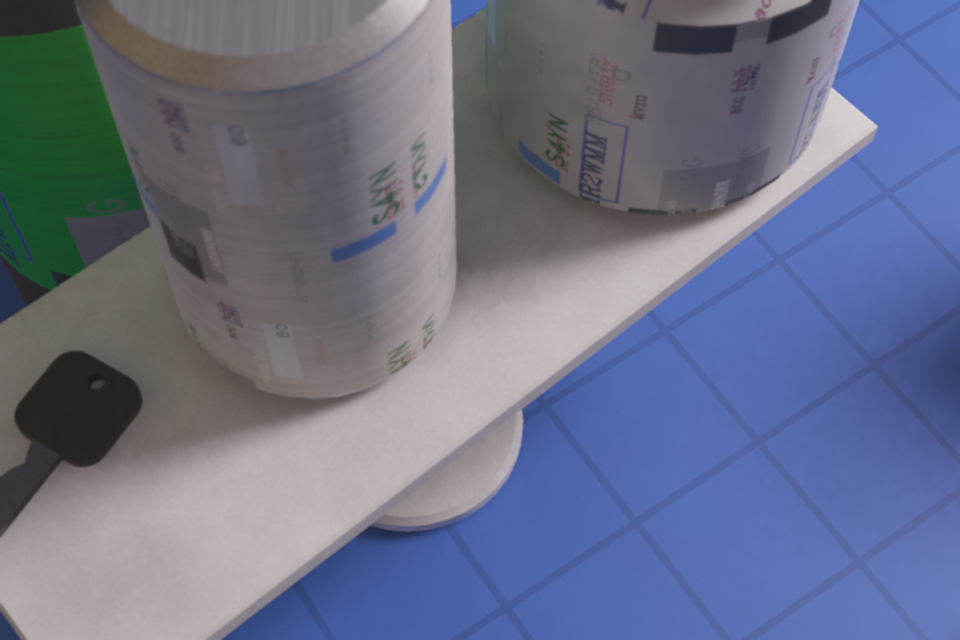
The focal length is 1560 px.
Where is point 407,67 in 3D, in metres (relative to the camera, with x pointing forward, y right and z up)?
(0.270, -0.013, 0.044)

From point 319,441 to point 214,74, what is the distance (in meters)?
0.120

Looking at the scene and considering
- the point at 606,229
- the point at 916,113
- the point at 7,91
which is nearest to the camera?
the point at 7,91

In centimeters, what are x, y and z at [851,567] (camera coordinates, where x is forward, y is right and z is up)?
(44.0, 10.5, -7.0)

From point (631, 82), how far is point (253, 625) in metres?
0.192

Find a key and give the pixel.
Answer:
[67, 424]

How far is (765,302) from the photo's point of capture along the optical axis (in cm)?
48.2

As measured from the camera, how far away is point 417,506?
0.441 m

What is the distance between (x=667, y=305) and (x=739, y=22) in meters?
0.175

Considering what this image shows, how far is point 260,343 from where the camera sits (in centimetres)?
33.4

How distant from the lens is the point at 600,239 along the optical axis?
381 mm

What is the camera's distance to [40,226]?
40.4cm

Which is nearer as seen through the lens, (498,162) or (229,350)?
(229,350)

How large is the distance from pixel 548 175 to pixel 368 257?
84mm

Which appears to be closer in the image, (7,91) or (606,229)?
(7,91)

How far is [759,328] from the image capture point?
1.567 ft

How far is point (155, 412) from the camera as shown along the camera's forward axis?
358 millimetres

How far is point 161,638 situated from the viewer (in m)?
0.332
